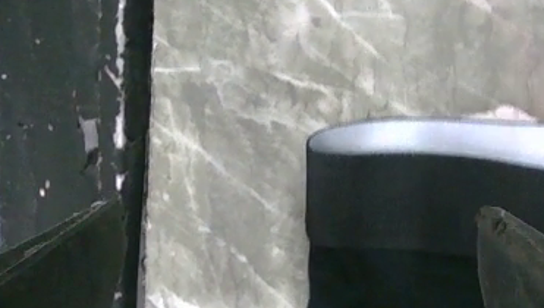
Prompt: I need the actual distance from the spot at pixel (223,5) to the spot at pixel (216,279), not the on-screen one.
Response: Roughly 0.098 meters

Prompt: Camera distance of the spot at pixel (91,5)?
Response: Roughly 0.213 meters

Prompt: Depth of the spot at pixel (0,267) from the viewer?
Response: Roughly 0.106 meters

Prompt: How much distance separates the camera from the spot at pixel (223,5)?
Response: Roughly 0.193 meters

